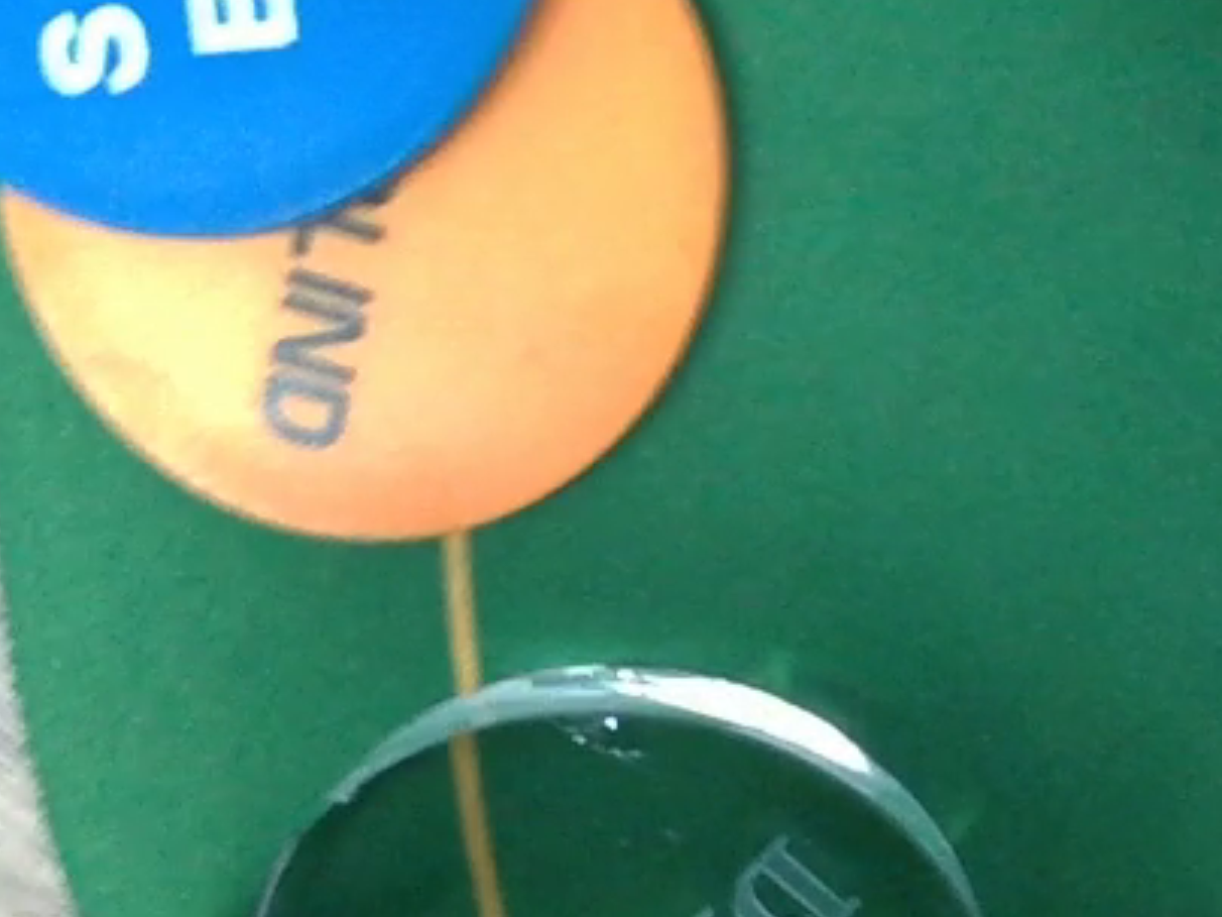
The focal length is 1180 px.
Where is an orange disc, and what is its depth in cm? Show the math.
Location: (391, 367)
Endpoints: (115, 429), (720, 105)
Span in pixels = √((720 − 115)² + (429 − 105)²) = 686 px
True span ≈ 4.8 cm
Depth = focal length × true span / span in pixels = 1180 × 4.8 / 686 = 8.3 cm
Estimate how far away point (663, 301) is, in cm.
8.0
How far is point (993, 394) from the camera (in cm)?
8.3
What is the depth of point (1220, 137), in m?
0.078
